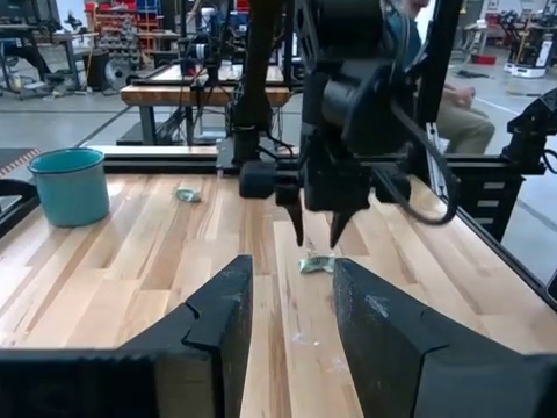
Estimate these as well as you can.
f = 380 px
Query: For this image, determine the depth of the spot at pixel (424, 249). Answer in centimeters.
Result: I'd say 55.0 cm.
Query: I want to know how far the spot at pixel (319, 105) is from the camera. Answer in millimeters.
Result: Around 354 mm.
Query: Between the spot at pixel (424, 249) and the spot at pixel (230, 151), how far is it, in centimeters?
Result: Straight line: 47.3 cm.
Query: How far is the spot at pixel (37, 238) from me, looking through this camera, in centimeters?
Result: Approximately 54.2 cm.
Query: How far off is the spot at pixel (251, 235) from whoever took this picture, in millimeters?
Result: About 574 mm.
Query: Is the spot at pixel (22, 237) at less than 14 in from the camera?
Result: no
